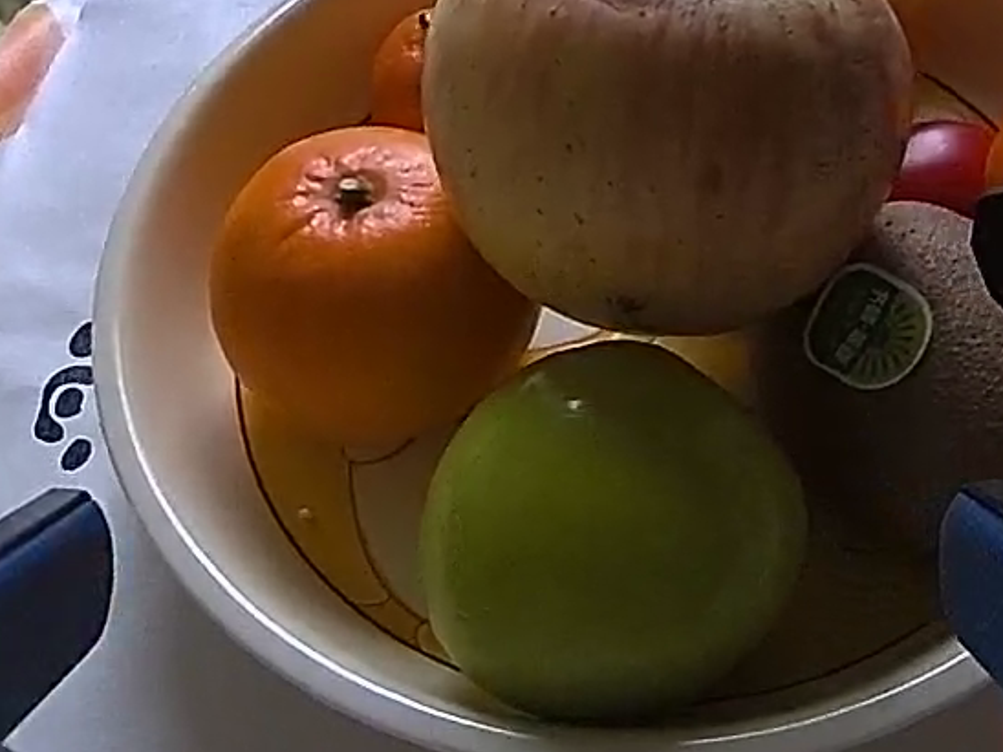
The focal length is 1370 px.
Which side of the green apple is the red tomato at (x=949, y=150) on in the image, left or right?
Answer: right
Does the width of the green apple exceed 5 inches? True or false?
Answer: False.
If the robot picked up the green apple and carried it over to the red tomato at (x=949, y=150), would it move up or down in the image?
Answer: up
